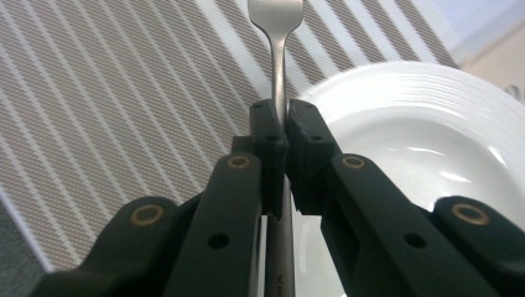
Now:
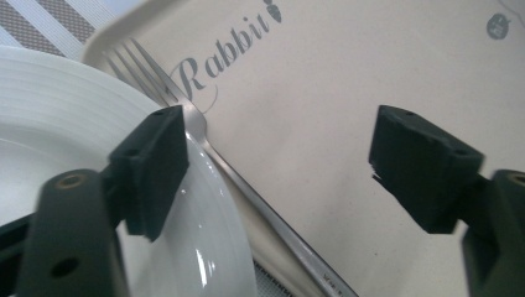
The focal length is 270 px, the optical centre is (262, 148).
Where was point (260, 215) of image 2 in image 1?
out of view
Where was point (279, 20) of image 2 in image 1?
out of view
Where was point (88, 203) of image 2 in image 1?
on the gripper
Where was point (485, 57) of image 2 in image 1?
out of view
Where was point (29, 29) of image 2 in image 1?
[402, 35]
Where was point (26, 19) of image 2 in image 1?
[400, 27]
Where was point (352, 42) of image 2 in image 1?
out of view
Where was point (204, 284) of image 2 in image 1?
out of view
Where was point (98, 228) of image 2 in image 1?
on the gripper
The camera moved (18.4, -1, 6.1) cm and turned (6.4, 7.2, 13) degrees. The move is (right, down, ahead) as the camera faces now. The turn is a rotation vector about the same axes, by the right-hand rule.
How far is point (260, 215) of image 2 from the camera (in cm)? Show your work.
Same point in image 1: out of view, so can't triangulate
Depth ≈ 14.2 cm
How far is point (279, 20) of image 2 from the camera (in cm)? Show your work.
Same point in image 1: out of view, so can't triangulate
Depth ≈ 17.9 cm
